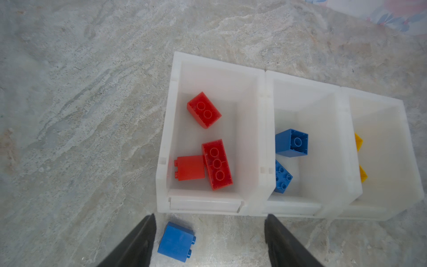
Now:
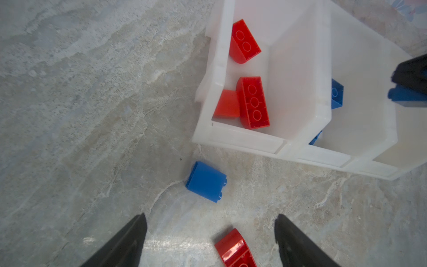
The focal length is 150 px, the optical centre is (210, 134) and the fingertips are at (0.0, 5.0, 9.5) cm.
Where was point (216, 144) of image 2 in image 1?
[177, 211]
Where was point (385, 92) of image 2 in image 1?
[343, 142]
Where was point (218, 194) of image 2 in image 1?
[187, 253]
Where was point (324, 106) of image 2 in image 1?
[267, 174]
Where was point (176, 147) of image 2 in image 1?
[151, 211]
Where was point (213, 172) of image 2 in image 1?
[180, 234]
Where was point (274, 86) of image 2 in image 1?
[238, 143]
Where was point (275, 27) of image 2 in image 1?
[233, 92]
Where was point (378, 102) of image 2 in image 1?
[338, 152]
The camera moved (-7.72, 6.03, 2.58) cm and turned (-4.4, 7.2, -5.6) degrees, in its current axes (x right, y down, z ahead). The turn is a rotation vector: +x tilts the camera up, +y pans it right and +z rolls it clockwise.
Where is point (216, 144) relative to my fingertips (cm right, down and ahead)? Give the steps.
Same point in image 1: (177, 211)
Lens distortion: small
Without the rotation = (177, 211) rotated by (4.4, -7.2, 5.6) degrees = (151, 195)
Disparity in x = 151 - 216 = -65 px
Pixels from centre = 151 - 210 = -59 px
Depth = (focal length · move right - pixels from centre · move ahead) / disparity = (150 · (-7.72) - (-59) · 2.58) / (-65) = (-1158 - (-152.22)) / (-65) = -1005.78 / (-65) = 15.5 cm
Right of the camera ≈ 0.5 cm
Down from the camera ≈ 0.9 cm
Offset = (right, down, depth) - fingertips = (0.5, 0.9, 15.5) - (0.0, 5.0, 9.5) = (0.5, -4.1, 6.0) cm
Is that point where the fingertips would close? no
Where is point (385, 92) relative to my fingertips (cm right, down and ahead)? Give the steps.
Same point in image 1: (343, 142)
Lens distortion: small
Without the rotation = (343, 142) rotated by (4.4, -7.2, 5.6) degrees = (311, 141)
Disparity in x = 311 - 385 = -74 px
Pixels from centre = 311 - 210 = 101 px
Depth = (focal length · move right - pixels from centre · move ahead) / disparity = (150 · (-7.72) - 101 · 2.58) / (-74) = (-1158 - 260.58) / (-74) = -1418.58 / (-74) = 19.2 cm
Right of the camera ≈ 22.5 cm
Down from the camera ≈ -5.2 cm
Offset = (right, down, depth) - fingertips = (22.5, -5.2, 19.2) - (0.0, 5.0, 9.5) = (22.5, -10.2, 9.7) cm
Is that point where the fingertips would close? no
